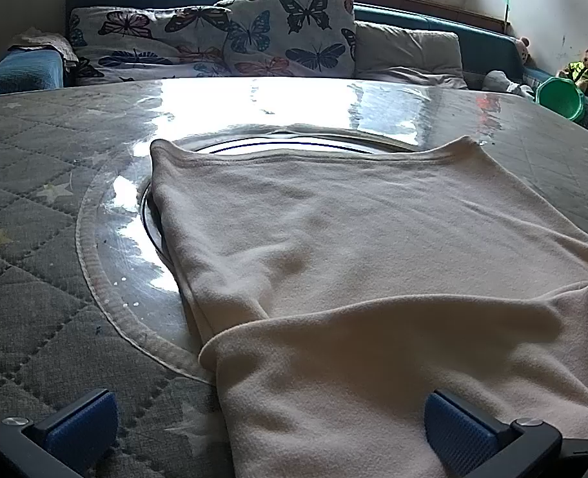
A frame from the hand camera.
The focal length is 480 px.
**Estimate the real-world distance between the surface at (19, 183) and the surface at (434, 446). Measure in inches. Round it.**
12

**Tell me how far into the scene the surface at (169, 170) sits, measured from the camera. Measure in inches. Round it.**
12

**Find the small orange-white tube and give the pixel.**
no small orange-white tube visible

